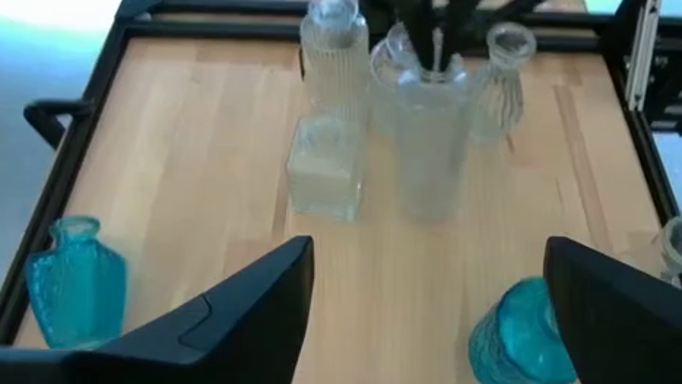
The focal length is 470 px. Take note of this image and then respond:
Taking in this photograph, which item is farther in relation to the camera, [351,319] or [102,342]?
[102,342]

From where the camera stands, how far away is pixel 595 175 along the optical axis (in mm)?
581

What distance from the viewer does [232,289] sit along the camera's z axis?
0.078m

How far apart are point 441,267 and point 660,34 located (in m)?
0.600

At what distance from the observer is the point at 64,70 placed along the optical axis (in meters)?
1.813

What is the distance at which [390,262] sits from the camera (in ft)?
1.246

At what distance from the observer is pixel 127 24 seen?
0.700m

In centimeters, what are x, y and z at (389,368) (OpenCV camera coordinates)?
(3.5, 12.6, 34.2)

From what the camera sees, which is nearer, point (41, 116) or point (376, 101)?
point (376, 101)

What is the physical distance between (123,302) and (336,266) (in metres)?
0.265

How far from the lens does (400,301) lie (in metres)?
0.364

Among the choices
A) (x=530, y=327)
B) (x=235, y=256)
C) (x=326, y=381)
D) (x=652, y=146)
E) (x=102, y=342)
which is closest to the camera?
(x=530, y=327)

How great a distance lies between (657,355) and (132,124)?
2.153 ft

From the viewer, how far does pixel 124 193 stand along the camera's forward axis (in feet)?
1.912

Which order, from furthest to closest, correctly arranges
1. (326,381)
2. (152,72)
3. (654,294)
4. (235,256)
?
(152,72) → (235,256) → (326,381) → (654,294)

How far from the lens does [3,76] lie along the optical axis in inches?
71.17

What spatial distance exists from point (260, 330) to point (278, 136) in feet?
1.825

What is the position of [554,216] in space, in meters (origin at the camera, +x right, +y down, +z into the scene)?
(0.260, 0.031, 0.555)

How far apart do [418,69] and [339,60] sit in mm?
76

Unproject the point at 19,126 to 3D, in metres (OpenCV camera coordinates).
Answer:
(-1.090, -0.226, 1.696)

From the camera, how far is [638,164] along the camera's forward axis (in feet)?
1.934

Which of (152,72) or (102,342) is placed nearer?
(102,342)

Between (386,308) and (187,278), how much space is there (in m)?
0.261
